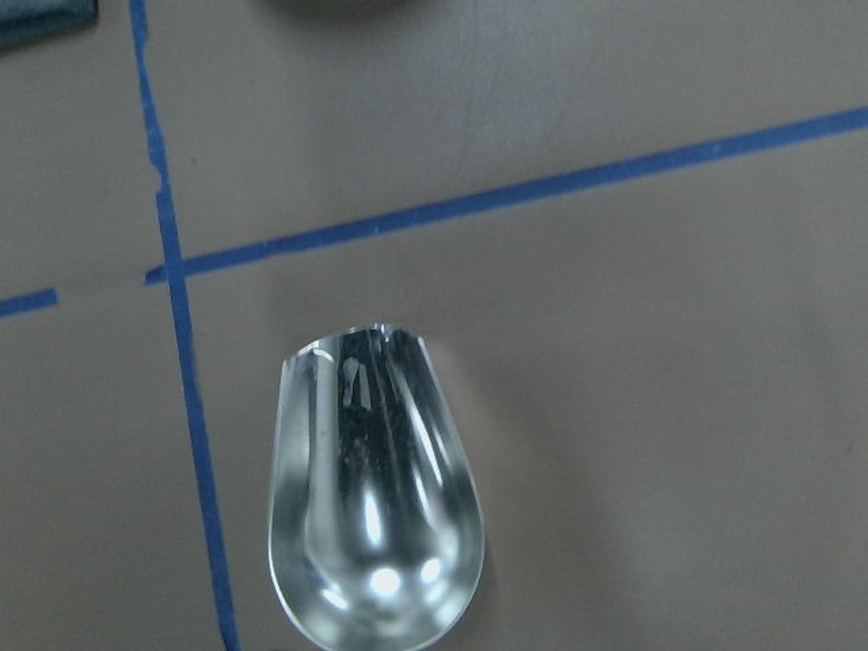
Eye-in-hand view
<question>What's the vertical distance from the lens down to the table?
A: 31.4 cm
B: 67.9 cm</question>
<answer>A</answer>
